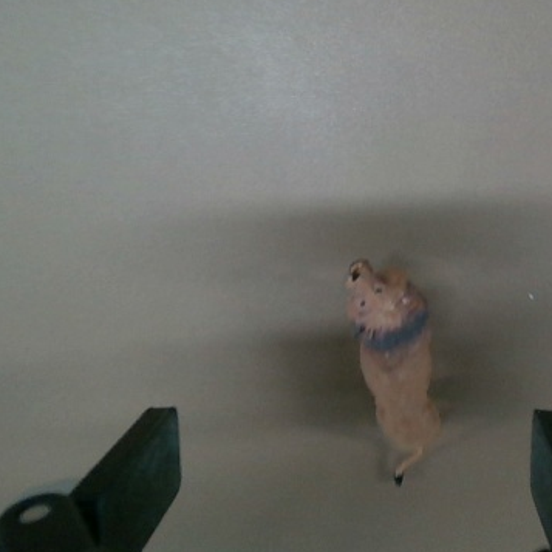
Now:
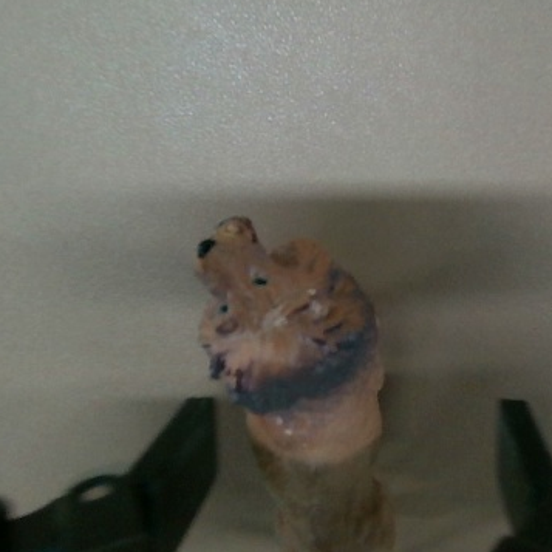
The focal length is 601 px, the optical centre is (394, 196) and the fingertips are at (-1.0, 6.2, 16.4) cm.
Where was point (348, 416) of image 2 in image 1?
[417, 352]
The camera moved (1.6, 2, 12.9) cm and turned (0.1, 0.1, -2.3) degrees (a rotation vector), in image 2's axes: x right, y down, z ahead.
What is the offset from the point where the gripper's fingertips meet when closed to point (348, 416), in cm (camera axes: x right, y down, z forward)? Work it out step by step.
Same point in image 1: (417, 352)
Lens distortion: small
With the camera's turn undone = (417, 352) rotated by (-0.1, -0.1, 2.3) degrees = (410, 354)
Parallax in x = 410 - 348 = 62 px
Pixels from centre = 410 - 394 = 16 px
Depth = (focal length * move right - pixels from centre * move ahead) / parallax = (601 * 1.6 - 16 * 12.9) / 62 = (961.6 - 206.4) / 62 = 755.2 / 62 = 12.2 cm
Right of the camera = (x - centre x) * depth / focal length = (348 - 394) * 12.2 / 601 = -0.9 cm
Down from the camera = (y - centre y) * depth / focal length = (416 - 196) * 12.2 / 601 = 4.5 cm
Offset = (right, down, depth) - fingertips = (-0.9, 4.5, 12.2) - (-1.0, 6.2, 16.4) = (0.1, -1.7, -4.2) cm
If I closed now, would that point be between the fingertips? no
